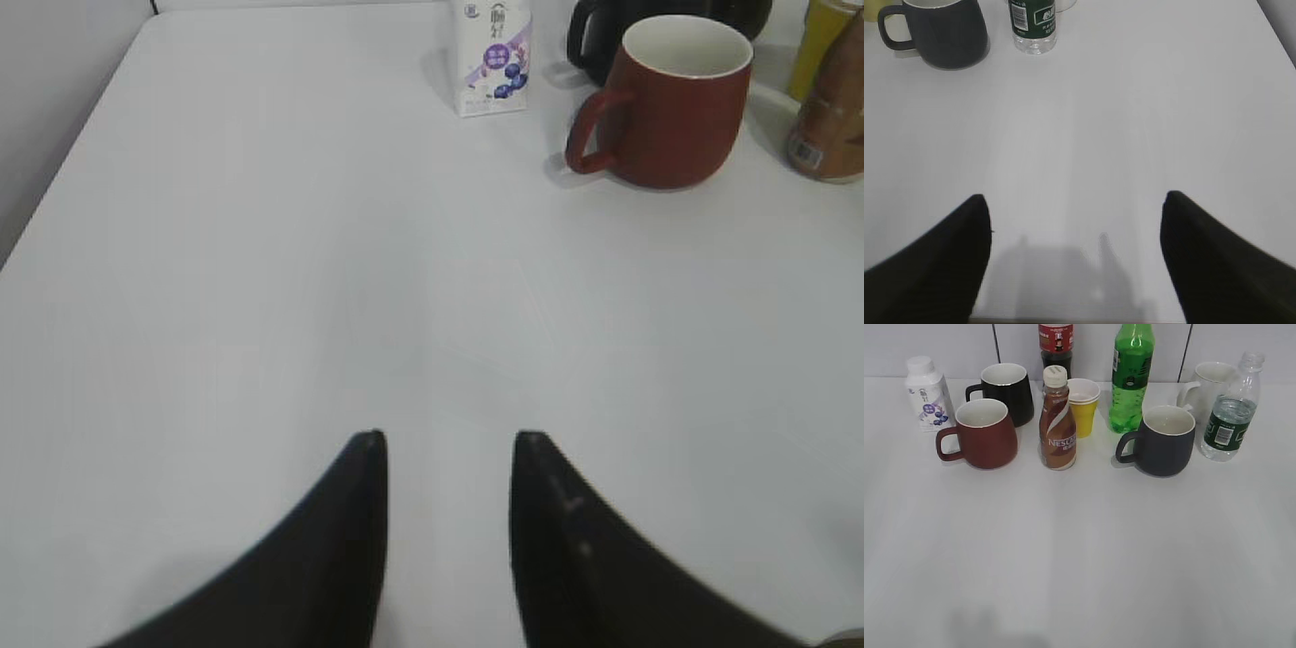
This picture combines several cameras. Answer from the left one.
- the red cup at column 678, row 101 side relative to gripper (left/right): right
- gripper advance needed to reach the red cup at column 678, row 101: 31.1 cm
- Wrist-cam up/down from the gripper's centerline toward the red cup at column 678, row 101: up
